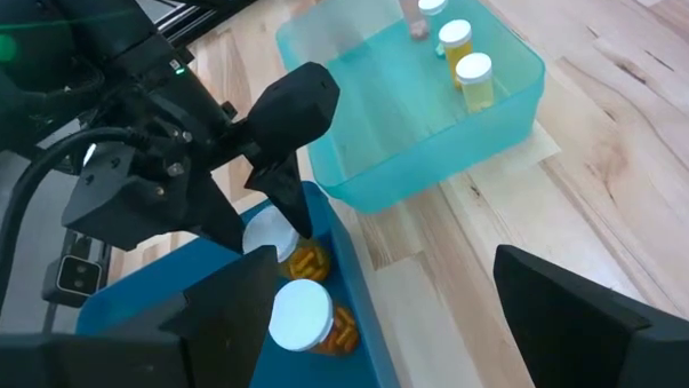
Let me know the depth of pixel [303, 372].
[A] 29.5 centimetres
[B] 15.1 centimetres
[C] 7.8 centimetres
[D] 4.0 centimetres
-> [A]
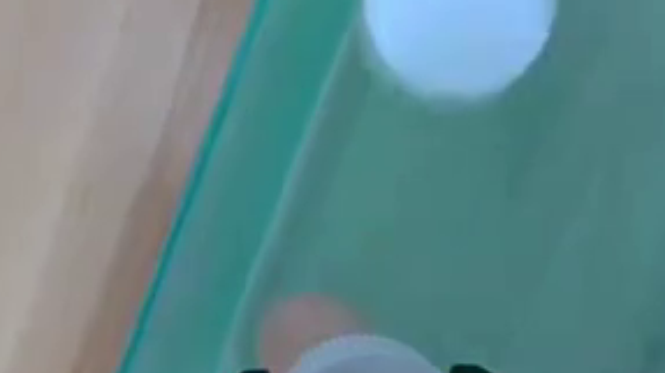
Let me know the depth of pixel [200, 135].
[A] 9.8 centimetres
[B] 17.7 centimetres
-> [B]
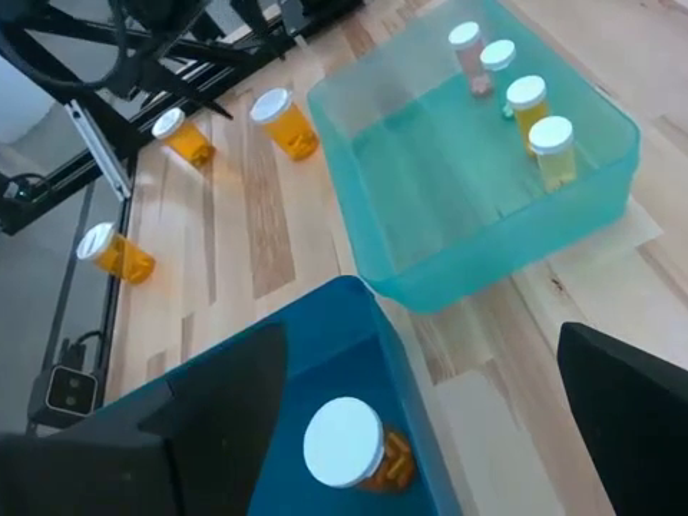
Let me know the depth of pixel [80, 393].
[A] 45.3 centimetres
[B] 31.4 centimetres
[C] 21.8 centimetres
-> [A]
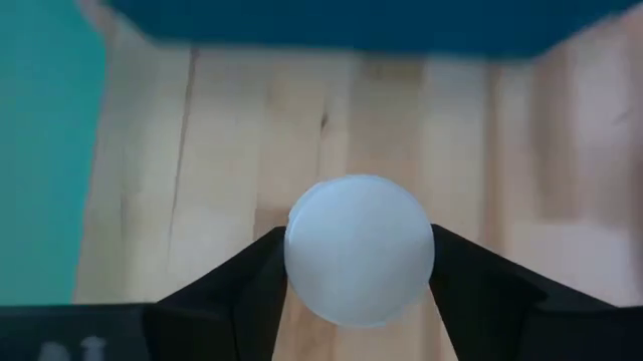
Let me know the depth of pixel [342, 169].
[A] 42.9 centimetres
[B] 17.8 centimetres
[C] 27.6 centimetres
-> [B]
